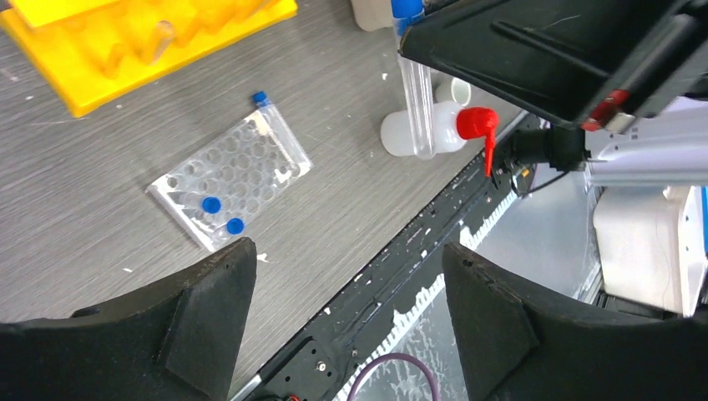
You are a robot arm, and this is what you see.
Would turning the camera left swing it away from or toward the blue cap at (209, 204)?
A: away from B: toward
B
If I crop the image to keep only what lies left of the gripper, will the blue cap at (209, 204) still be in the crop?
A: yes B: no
A
